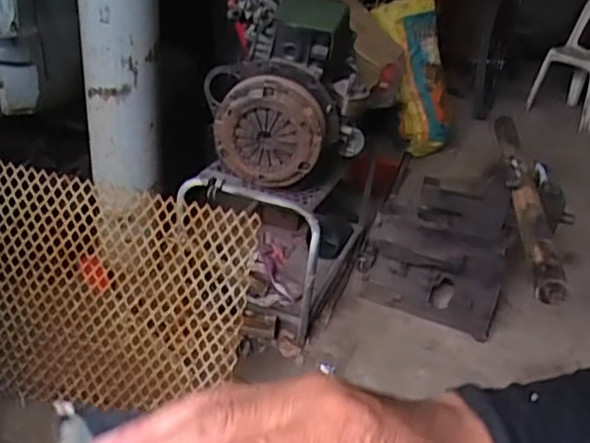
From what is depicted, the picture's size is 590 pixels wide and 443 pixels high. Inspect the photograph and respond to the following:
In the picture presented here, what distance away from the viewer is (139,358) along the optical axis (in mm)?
1655

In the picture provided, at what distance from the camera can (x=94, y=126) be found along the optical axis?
202.0 cm

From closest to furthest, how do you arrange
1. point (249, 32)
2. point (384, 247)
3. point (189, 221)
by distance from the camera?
point (189, 221), point (249, 32), point (384, 247)

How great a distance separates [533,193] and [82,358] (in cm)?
136.6

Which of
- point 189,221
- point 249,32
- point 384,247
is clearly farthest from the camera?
point 384,247

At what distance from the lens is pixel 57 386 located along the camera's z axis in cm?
168.9

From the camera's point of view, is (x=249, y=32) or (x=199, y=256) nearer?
(x=199, y=256)

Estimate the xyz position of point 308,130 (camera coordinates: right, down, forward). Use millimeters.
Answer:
(37, -245, 1708)

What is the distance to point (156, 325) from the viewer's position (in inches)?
64.90

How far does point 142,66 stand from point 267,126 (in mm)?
462

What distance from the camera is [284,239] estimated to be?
2468 millimetres

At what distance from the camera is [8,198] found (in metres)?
1.668

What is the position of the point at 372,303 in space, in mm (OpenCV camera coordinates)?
(279, 293, 2292)

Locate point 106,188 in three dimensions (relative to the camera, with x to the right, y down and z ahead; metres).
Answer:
(-0.481, -0.083, 1.597)

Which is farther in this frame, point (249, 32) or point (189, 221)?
point (249, 32)

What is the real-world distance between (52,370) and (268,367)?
0.634 metres

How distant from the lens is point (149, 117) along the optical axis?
197.4 centimetres

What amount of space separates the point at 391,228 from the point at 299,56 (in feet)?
2.471

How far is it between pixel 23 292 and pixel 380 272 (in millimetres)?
1188

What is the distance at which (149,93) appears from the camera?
193.3cm

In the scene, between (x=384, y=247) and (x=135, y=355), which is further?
(x=384, y=247)

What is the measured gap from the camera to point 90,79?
202.1cm

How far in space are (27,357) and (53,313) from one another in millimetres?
144
